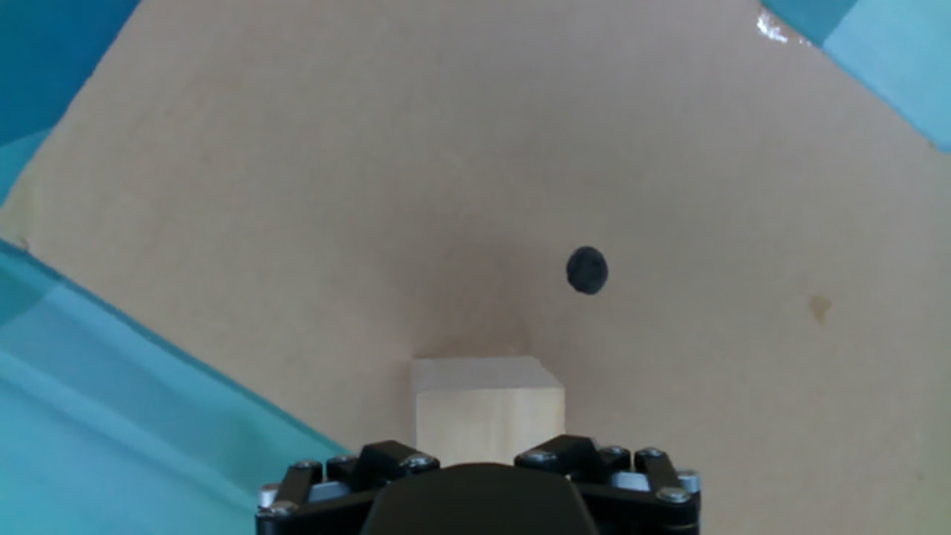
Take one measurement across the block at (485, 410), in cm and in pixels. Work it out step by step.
Physical size ~ 5.8 cm
Endpoints: (414, 412), (563, 408)
Size in pixels = sqrt((563 - 414)**2 + (412 - 408)**2) = 149 px
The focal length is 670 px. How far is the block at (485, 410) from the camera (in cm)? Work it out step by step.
Distance from the camera = focal length * physical size / size in pixels = 670 * 5.8 / 149 = 26.1 cm
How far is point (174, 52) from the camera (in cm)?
28.5
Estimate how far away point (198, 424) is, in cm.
30.1
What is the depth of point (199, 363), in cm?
29.8
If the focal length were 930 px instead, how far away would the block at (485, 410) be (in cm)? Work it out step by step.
Distance from the camera = focal length * physical size / size in pixels = 930 * 5.8 / 149 = 36.2 cm
